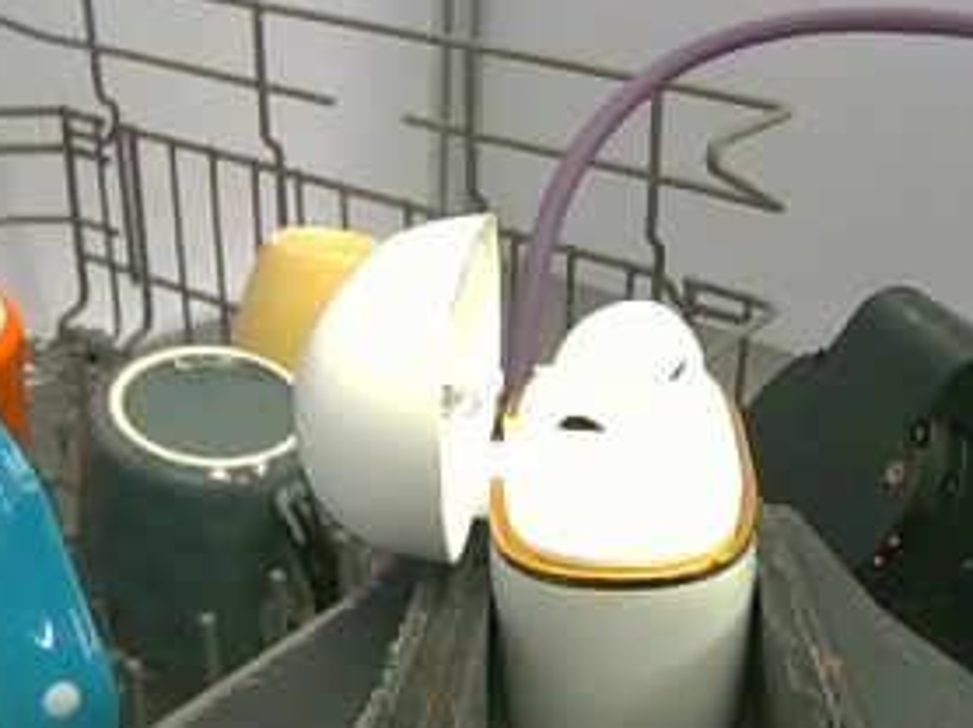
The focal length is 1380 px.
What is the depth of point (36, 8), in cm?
72.1
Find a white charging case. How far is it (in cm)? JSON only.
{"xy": [617, 495], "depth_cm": 10.9}
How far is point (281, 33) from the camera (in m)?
0.866
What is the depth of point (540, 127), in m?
0.990
